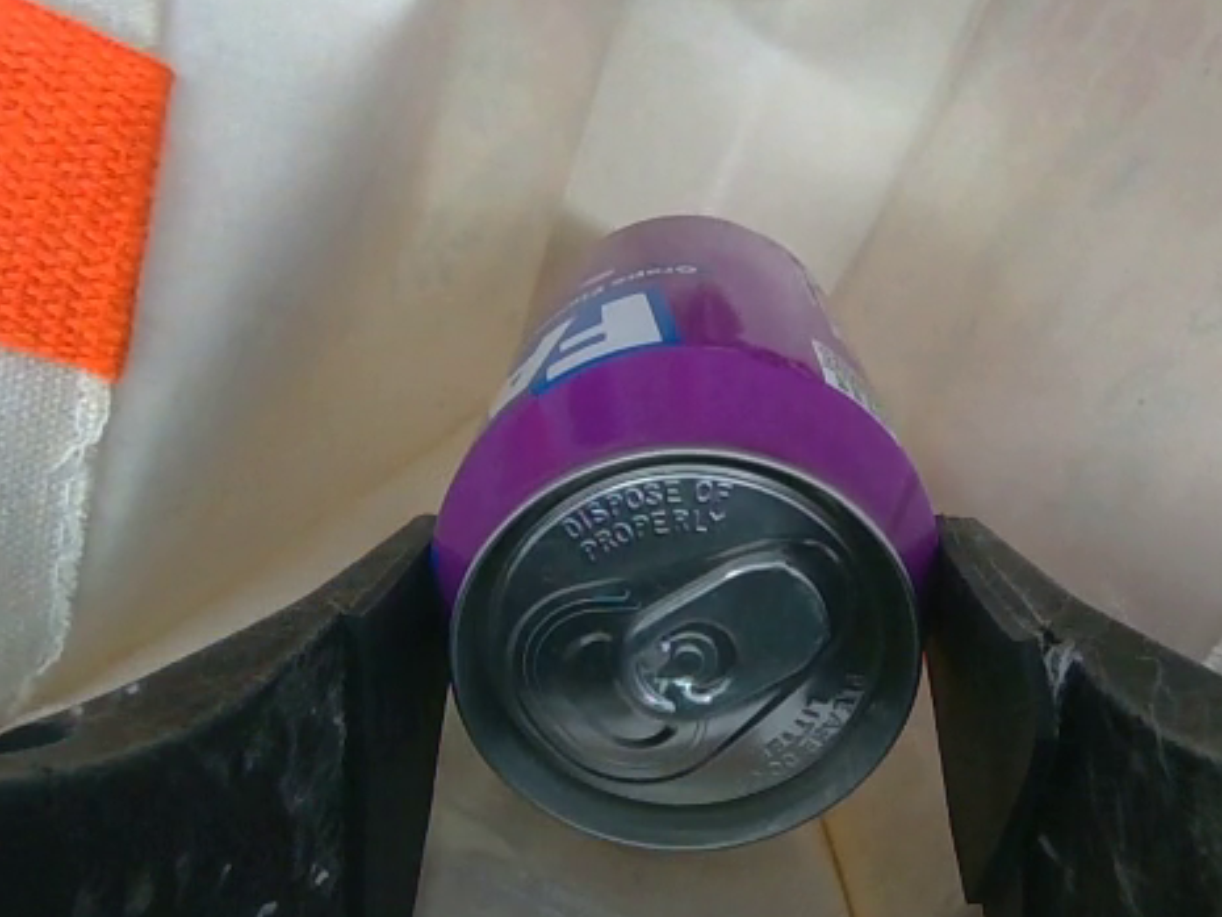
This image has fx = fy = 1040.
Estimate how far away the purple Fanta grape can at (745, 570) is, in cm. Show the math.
Physical size ≈ 5.7 cm
Endpoints: (483, 437), (920, 660)
Size in the image = sqrt((920 - 483)^2 + (660 - 437)^2) = 491 px
Depth = focal length * physical size / size in the image = 1040 * 5.7 / 491 = 12.1 cm
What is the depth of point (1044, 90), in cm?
28.0
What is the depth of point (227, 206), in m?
0.138
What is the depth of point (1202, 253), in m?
0.191
